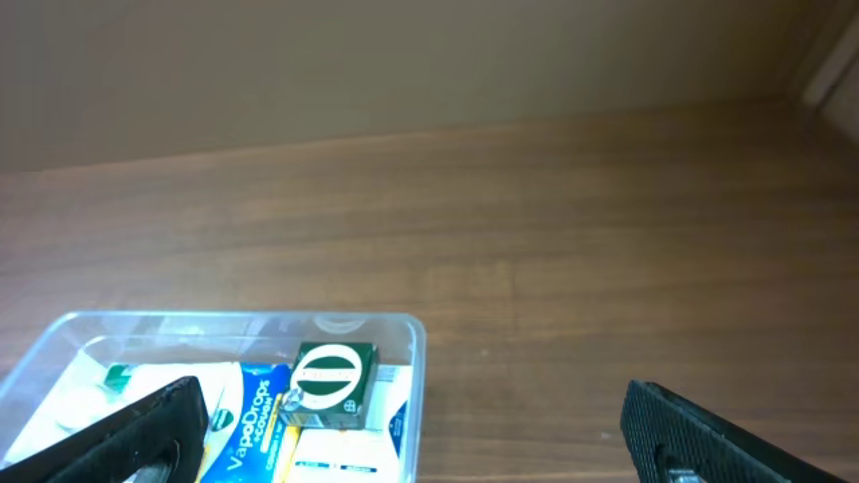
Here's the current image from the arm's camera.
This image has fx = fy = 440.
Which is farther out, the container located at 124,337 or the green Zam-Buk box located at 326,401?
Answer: The container
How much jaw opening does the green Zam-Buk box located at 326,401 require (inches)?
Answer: 2.5 inches
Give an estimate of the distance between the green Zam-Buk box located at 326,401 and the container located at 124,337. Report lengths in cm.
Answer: 20.3 centimetres
